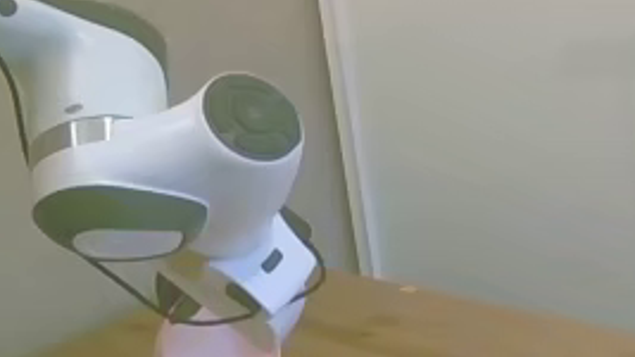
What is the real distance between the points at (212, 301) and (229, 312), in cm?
1.7
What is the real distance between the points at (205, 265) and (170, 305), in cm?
16.3
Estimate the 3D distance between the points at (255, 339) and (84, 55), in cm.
27.6
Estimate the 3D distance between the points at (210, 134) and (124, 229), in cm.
8.1
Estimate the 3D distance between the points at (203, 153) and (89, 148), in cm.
7.2
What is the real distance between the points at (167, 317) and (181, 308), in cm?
3.6
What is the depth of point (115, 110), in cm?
61.4
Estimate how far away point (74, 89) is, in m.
0.618
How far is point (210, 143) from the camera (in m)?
0.592
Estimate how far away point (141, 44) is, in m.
0.660
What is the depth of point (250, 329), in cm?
76.6
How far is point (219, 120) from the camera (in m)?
0.597
